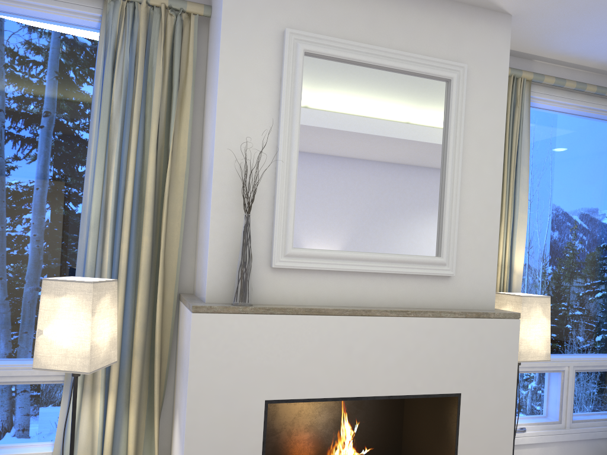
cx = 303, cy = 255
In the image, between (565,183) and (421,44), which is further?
(565,183)

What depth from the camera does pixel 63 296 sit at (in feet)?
5.97

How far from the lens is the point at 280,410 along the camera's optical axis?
248 centimetres

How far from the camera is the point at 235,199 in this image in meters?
2.03

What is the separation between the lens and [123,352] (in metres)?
2.23

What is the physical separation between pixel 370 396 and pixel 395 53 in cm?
143

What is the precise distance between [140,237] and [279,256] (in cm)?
62

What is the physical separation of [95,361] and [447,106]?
1.77m

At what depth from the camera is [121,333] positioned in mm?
2177

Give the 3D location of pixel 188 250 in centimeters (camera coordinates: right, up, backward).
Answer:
(-52, 2, -236)

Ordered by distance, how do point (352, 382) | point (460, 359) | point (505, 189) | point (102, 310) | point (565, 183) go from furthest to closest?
1. point (565, 183)
2. point (505, 189)
3. point (460, 359)
4. point (352, 382)
5. point (102, 310)

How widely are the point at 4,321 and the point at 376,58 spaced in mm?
1899

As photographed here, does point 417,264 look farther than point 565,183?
No

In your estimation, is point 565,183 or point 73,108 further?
point 565,183

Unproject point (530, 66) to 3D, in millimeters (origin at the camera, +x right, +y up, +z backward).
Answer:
(1274, 1063, -2941)

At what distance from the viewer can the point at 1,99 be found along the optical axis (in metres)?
2.18

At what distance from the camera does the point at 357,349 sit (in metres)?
2.10

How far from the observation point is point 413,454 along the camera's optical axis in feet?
8.49

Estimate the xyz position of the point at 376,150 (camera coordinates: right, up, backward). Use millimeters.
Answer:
(308, 442, -2210)

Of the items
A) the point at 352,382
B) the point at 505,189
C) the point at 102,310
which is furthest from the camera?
the point at 505,189

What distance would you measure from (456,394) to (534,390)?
1037 mm

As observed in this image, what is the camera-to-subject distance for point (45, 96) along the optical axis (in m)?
2.23

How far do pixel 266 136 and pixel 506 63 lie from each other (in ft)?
3.99
